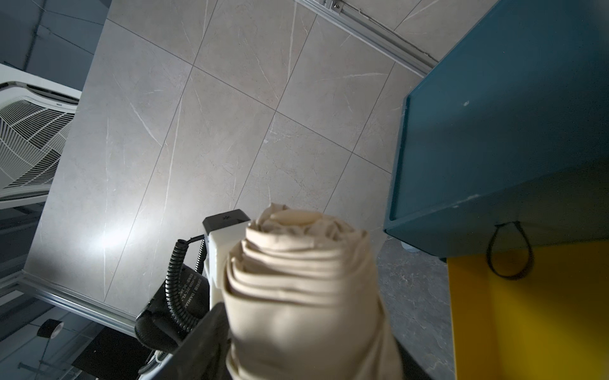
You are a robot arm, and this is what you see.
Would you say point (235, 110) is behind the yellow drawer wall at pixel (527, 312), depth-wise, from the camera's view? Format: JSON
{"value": true}
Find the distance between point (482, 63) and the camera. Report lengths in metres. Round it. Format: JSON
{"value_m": 0.19}
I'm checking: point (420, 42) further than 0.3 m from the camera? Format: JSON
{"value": true}
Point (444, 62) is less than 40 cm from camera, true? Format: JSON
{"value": true}
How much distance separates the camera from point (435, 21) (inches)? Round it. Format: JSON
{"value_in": 19}
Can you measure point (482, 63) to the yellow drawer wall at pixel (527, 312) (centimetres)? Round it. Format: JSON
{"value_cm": 23}
